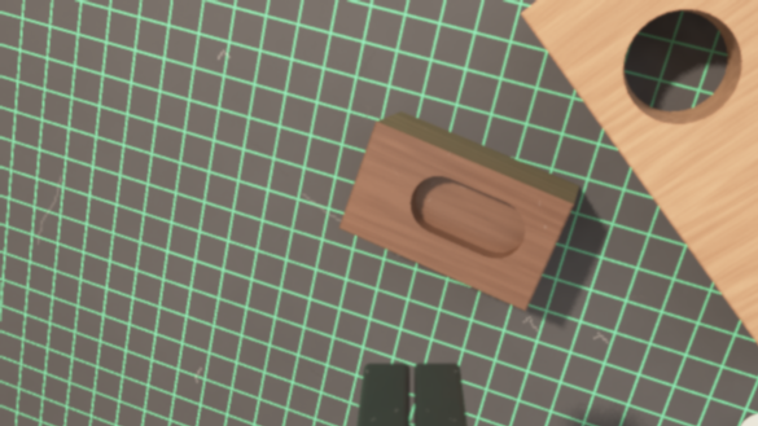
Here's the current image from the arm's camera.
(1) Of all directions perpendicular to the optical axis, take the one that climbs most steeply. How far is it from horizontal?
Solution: roughly 22°
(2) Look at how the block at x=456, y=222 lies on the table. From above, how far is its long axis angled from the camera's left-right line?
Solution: roughly 20°
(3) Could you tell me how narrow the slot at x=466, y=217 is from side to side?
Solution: roughly 1.8 centimeters
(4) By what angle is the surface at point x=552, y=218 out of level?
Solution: roughly 0°
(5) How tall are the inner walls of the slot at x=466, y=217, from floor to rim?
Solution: roughly 0.6 centimeters
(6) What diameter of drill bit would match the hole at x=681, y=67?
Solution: roughly 2.9 centimeters
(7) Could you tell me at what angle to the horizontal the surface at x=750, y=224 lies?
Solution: roughly 0°
